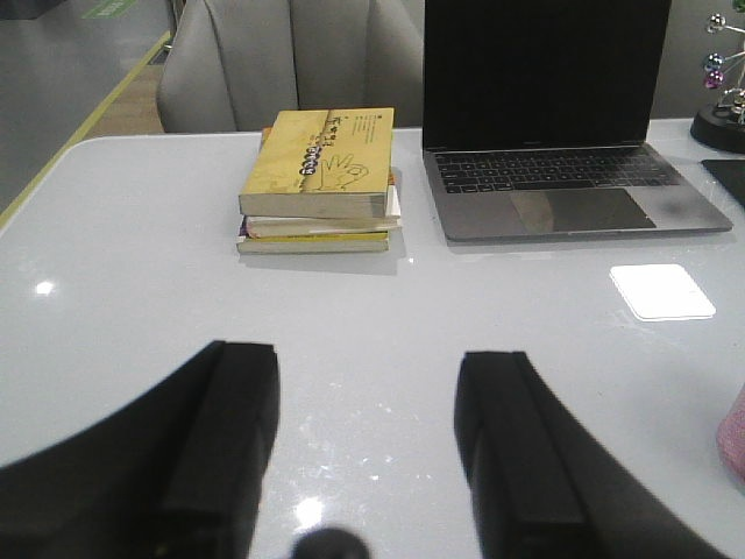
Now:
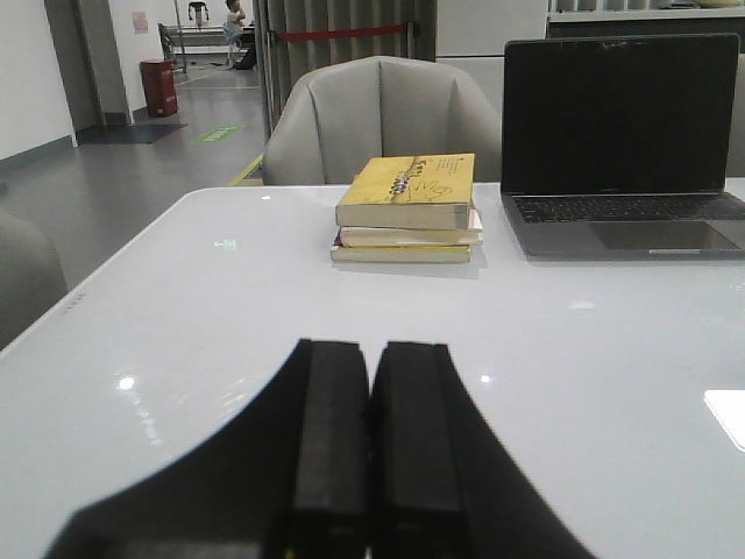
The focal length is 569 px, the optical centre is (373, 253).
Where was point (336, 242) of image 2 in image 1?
[242, 232]
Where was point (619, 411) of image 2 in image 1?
hidden
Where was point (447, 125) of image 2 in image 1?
[366, 48]
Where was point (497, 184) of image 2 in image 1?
[419, 132]
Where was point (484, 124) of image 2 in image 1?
[406, 47]
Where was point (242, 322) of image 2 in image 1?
[138, 350]
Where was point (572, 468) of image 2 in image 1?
hidden
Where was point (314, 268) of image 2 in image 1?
[220, 264]
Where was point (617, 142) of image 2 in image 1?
[543, 93]
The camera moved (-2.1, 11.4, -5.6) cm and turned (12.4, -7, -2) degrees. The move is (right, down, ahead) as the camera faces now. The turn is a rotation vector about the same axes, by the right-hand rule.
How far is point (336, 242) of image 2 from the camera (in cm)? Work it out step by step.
In image 1: (242, 232)
Lens distortion: small
With the camera's turn undone = (242, 232) rotated by (-12.4, 7, 2) degrees = (311, 352)
Parallax in y = 352 − 242 = 110 px
Pixels from centre = 352 − 253 = 99 px
Depth = (focal length × move down − pixels from centre × move ahead) ÷ parallax = (569 × 11.4 − 99 × (-5.6)) ÷ 110 = (6486.6 − (-554.4)) ÷ 110 = 7041 ÷ 110 = 64.0 cm
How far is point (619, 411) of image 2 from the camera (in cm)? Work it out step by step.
In image 1: hidden, so can't triangulate
Depth ≈ 39.0 cm
